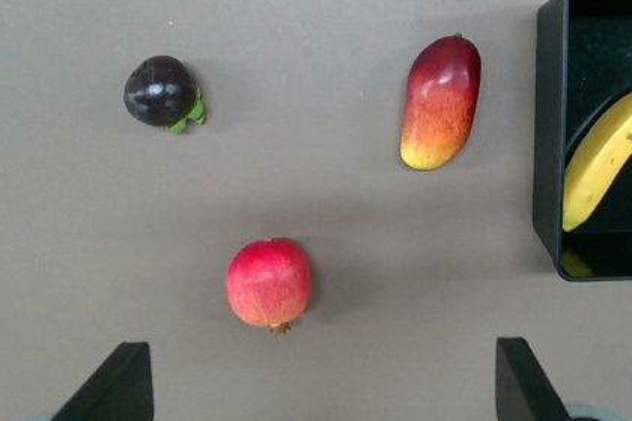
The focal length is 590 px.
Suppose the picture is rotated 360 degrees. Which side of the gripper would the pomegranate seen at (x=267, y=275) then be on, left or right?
left
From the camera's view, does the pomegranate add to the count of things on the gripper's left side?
yes
